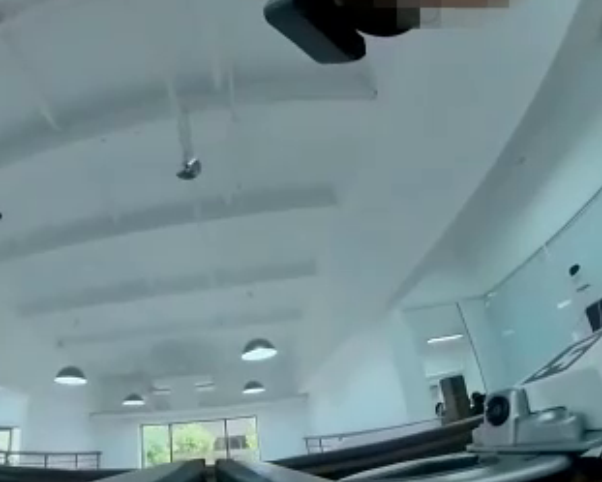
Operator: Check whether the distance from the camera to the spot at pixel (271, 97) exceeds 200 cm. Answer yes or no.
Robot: yes
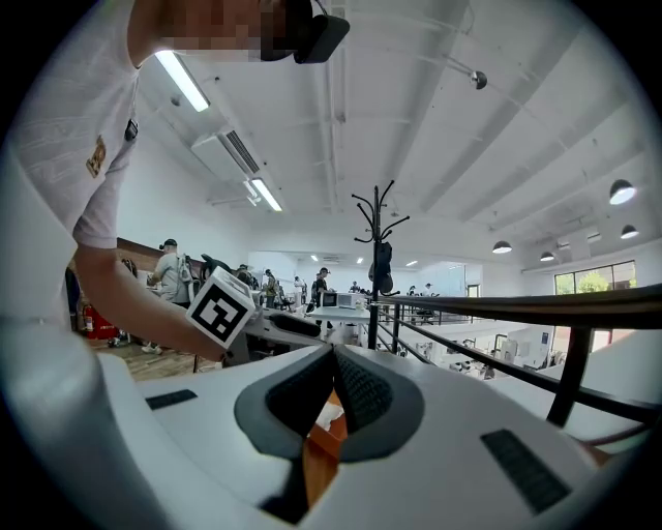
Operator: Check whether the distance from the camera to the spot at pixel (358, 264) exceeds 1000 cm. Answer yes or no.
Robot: no
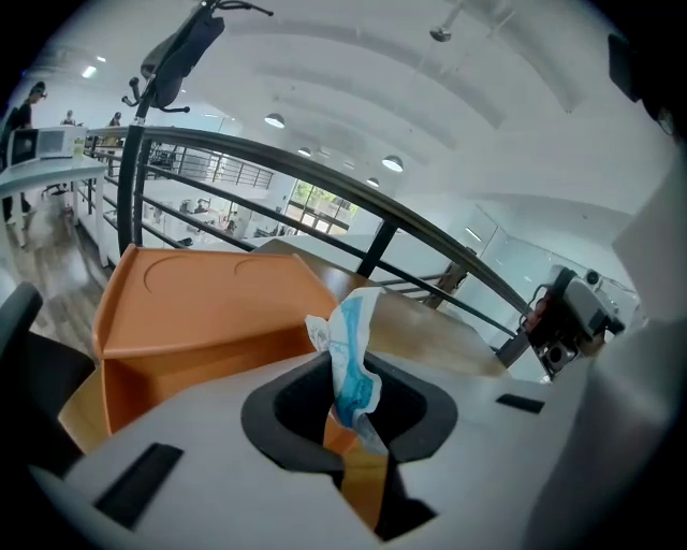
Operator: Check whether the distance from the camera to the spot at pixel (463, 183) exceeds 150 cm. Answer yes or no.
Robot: yes
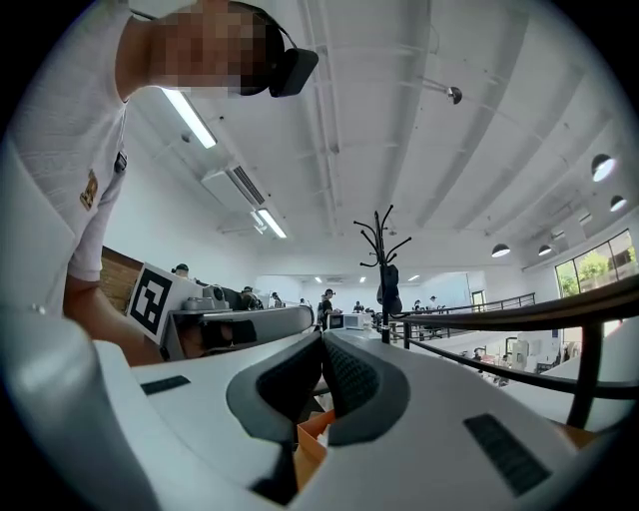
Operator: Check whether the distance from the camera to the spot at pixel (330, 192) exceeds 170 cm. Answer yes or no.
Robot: yes
